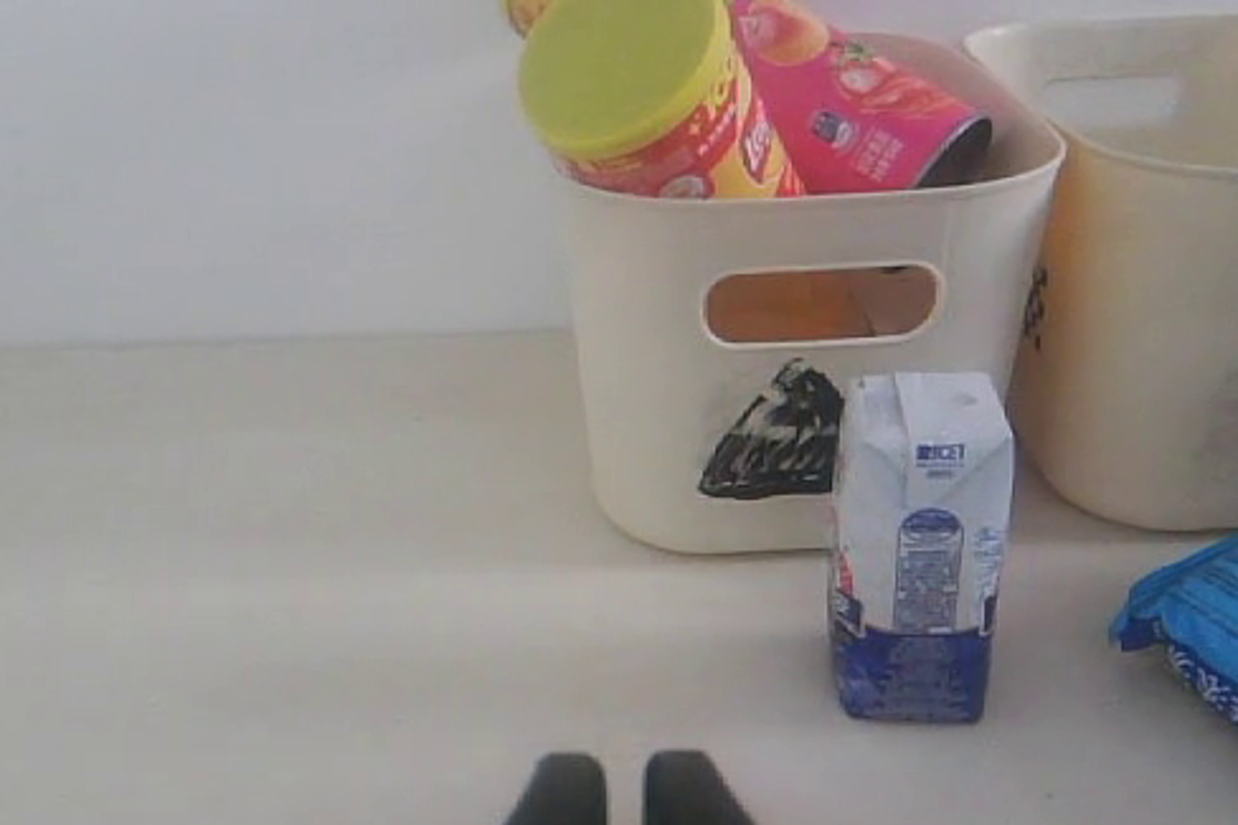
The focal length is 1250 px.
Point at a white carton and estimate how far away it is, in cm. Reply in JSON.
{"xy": [924, 450], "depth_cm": 34.6}
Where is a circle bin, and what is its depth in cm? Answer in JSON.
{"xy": [711, 420], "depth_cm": 44.5}
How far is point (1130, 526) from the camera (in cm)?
49.4
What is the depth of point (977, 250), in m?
0.41
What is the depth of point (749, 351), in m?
0.43
